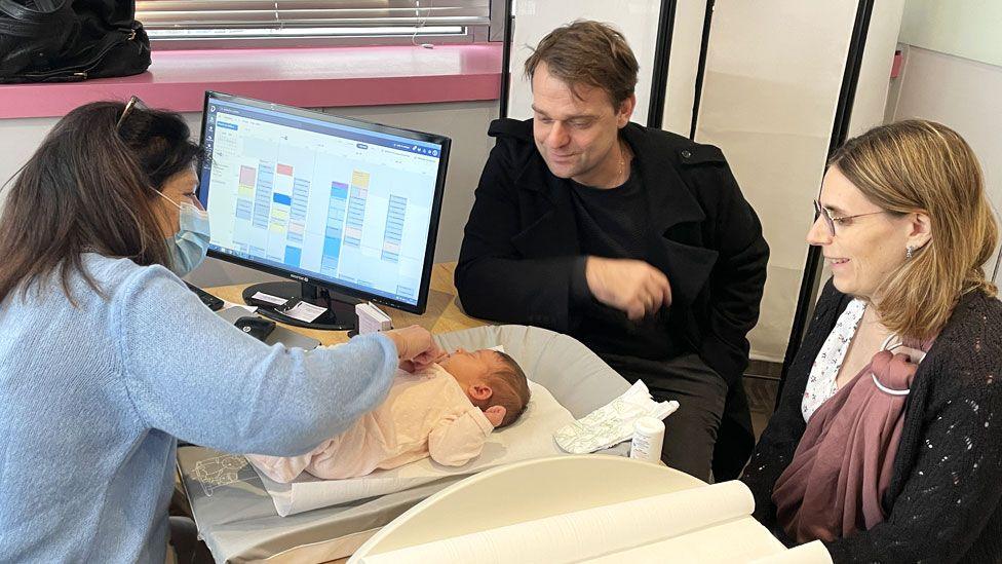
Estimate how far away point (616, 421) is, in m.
1.49
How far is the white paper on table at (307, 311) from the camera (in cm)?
195.8
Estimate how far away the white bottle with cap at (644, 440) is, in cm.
138.6
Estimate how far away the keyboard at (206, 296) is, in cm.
198.7
